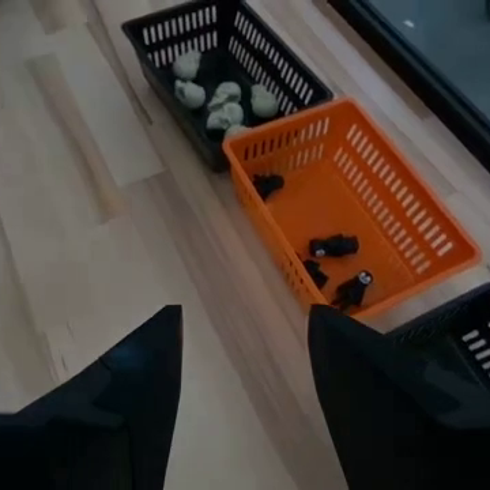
Operator: How far apart sideways are the gripper tips and the orange basket located at (355, 192), and in what direction? Answer in a sentence.
Robot: Laterally, the orange basket located at (355, 192) lies away from the gripper tips by 4 inches right.
Operator: What is the Euclidean distance from the gripper fingertips to the black basket located at (217, 27)? Reply in plain English.
Robot: Distance from the fingertips to the black basket located at (217, 27): 15 inches.
Operator: would 20 inches of forward travel leave the gripper short of the orange basket located at (355, 192)
(Y/N)
Robot: N
